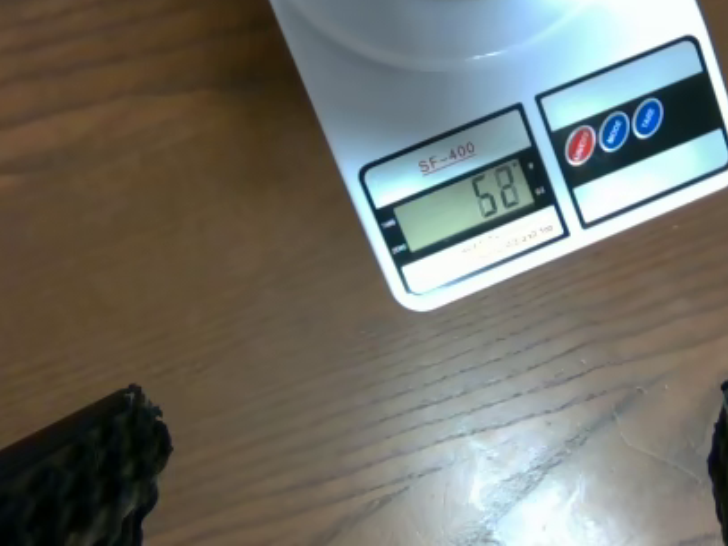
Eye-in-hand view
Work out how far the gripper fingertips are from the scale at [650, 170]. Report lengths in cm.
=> Around 16.7 cm, I'd say.
